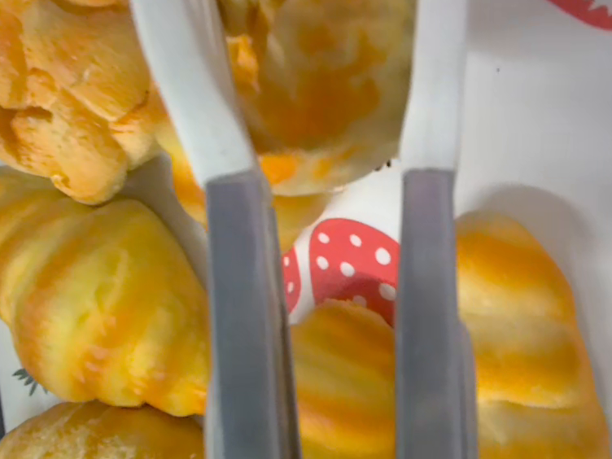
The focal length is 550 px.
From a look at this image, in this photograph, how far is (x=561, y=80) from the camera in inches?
6.66

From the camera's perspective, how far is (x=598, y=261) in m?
0.169

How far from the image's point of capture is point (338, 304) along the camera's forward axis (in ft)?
0.645

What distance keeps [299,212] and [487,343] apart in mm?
74

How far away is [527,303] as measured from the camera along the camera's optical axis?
154 millimetres

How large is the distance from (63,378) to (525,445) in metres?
0.165

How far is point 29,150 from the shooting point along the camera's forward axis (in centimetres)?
21.8

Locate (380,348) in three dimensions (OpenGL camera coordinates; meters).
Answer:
(0.027, -0.038, -0.187)

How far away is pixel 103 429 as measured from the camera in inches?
8.70

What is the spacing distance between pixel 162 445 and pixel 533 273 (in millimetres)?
152

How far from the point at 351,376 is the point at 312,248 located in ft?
0.174

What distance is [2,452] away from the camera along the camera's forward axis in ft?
0.817

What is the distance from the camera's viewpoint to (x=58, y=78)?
197 millimetres

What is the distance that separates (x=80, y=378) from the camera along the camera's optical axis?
21.3 centimetres

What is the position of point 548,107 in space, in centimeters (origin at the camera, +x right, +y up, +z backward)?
(8.0, 3.8, -17.2)

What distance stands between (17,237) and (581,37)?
212mm

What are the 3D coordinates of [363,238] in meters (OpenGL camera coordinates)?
(0.023, -0.003, -0.204)

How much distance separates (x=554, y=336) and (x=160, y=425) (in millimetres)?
154

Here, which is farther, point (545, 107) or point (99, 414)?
point (99, 414)
